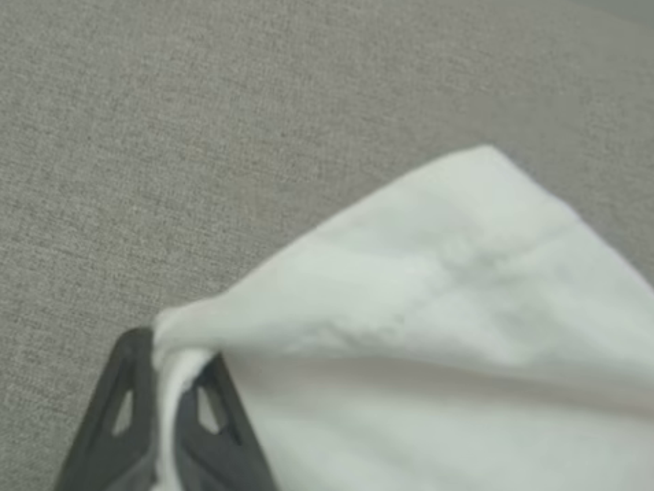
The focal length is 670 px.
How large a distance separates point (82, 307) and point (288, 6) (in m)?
0.182

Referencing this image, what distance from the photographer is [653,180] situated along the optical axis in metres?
0.310

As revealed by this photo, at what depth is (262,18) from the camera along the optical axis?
0.289 meters

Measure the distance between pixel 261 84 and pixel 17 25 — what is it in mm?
94

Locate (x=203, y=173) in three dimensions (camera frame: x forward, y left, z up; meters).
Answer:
(0.220, 0.040, 0.024)

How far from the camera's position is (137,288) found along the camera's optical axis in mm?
185

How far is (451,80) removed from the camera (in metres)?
0.306

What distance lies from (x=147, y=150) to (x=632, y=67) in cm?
26.3

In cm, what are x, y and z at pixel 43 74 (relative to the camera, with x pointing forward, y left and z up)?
(22.2, 9.7, 6.1)

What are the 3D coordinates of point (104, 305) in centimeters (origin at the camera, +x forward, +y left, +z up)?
(17.8, 6.1, -1.6)

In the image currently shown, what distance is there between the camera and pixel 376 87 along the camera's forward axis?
0.930 feet

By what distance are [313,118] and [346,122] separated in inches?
0.50

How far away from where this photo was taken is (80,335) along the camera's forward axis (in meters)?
0.170

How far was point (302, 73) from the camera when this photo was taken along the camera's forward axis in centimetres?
27.3

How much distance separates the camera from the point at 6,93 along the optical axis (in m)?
0.210

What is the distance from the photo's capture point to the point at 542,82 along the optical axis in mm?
331
